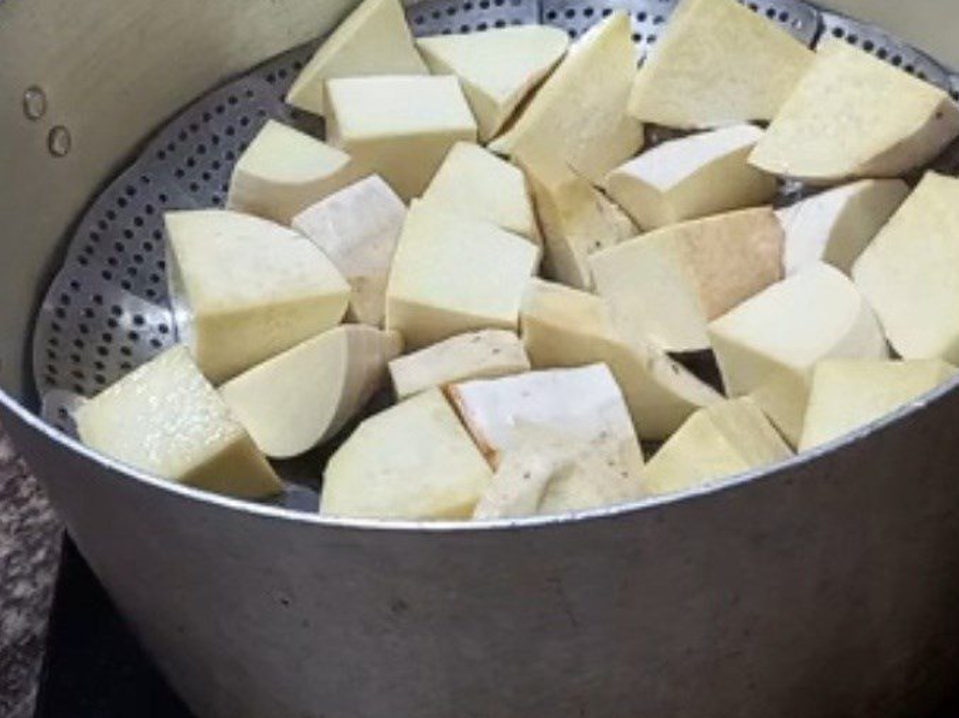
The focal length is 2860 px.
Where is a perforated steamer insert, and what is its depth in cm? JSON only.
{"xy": [230, 114], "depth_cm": 82.5}
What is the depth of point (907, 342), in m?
0.711
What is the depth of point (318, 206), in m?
0.777
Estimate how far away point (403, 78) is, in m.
0.804
